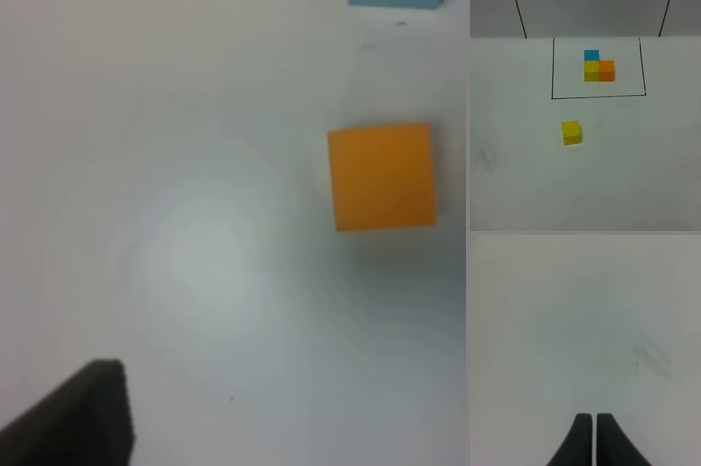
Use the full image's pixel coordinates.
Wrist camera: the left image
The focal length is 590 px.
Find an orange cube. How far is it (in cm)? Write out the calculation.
Position in the image: (383, 177)
Edges: (330, 180), (434, 173)
Apparent size = sqrt((434 - 330)^2 + (180 - 173)^2) = 104 px
Real size: about 4.2 cm
Distance from the camera = focal length * real size / apparent size = 590 * 4.2 / 104 = 23.8 cm
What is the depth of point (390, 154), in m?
0.237
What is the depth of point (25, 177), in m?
0.291
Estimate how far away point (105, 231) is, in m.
0.288
